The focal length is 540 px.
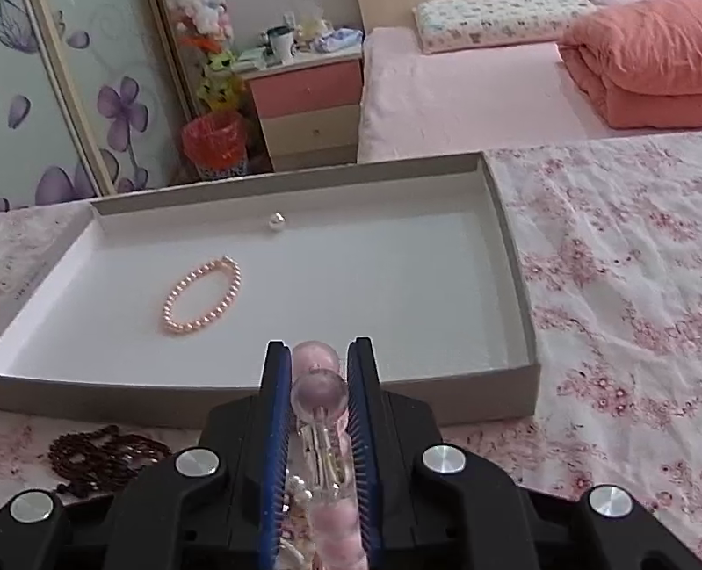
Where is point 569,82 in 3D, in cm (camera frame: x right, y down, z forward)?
(59.9, -52.7, 130.7)

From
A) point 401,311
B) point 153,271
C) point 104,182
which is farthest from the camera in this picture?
point 104,182

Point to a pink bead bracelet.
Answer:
(169,309)

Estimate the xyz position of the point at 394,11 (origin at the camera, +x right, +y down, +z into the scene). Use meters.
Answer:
(0.184, -1.084, 1.971)

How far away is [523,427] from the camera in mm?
225

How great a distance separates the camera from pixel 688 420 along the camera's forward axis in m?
0.203

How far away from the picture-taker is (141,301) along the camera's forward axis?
0.349 meters

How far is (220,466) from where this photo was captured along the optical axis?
2.89 inches

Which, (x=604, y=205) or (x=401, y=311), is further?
(x=604, y=205)

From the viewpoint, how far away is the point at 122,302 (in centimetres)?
35.1

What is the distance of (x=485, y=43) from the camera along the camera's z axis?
1.622 meters

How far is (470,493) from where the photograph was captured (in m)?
0.069

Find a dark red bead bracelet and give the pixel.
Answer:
(106,455)

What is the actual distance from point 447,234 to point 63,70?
1.569m

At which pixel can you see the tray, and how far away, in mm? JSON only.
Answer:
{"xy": [292, 324], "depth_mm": 306}

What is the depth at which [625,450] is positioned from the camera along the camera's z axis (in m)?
0.202

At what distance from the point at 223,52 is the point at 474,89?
1.168 m

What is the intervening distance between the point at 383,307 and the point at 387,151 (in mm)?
934

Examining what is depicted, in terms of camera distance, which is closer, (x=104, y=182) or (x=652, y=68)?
(x=652, y=68)
